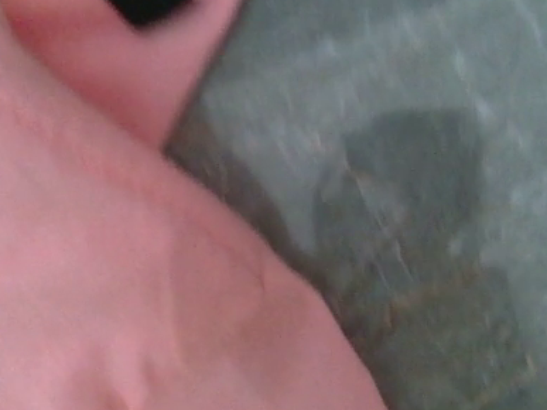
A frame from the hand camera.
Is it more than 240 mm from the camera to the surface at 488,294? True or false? false
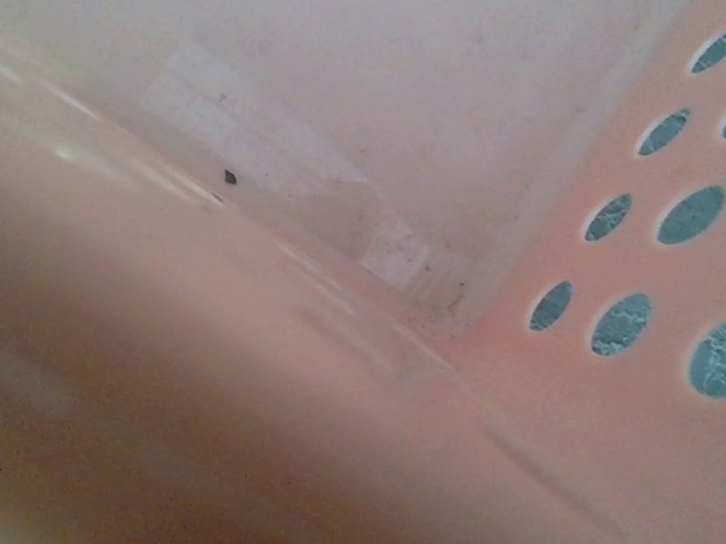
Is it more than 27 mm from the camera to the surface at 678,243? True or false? true
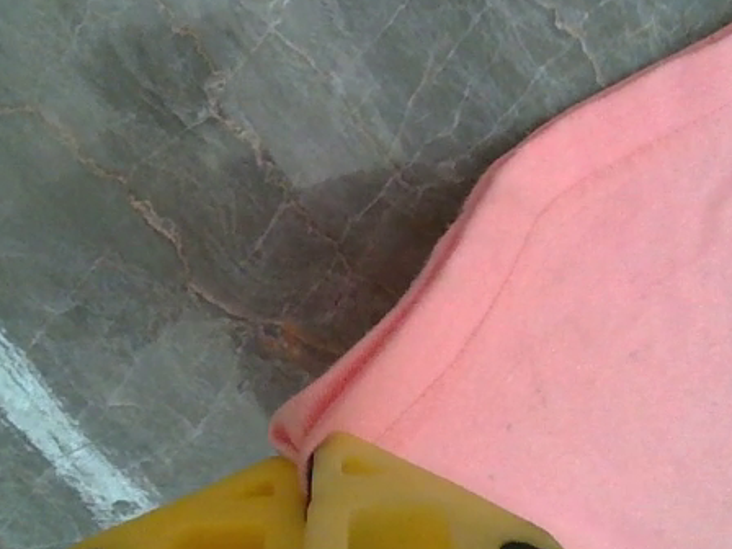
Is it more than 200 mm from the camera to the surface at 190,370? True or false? false
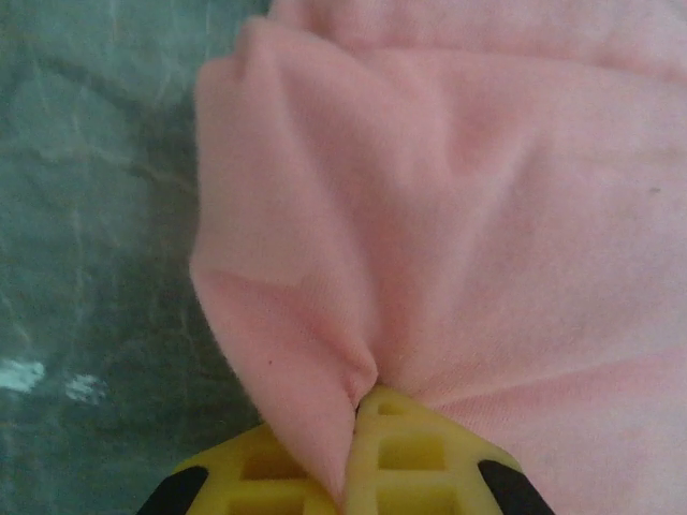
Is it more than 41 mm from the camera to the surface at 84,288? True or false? true
